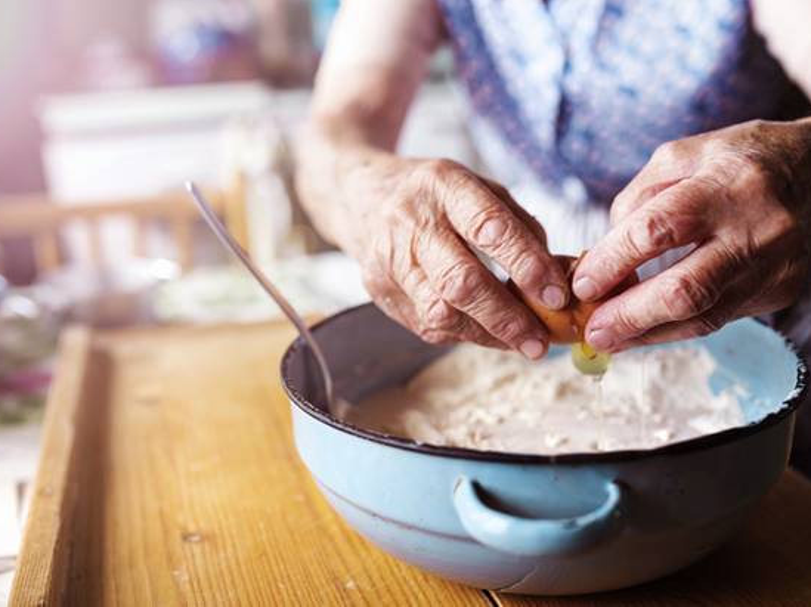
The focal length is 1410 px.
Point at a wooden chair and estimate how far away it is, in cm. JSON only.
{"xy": [89, 214], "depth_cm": 177.6}
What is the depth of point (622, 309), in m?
0.778
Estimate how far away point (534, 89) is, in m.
1.166
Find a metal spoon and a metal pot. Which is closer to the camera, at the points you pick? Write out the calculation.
Metal spoon: at (265, 284), depth ~ 86.7 cm
Metal pot: at (538, 491), depth ~ 70.4 cm
Depths: 70.4 < 86.7
Closer: metal pot
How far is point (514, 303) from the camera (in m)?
0.809
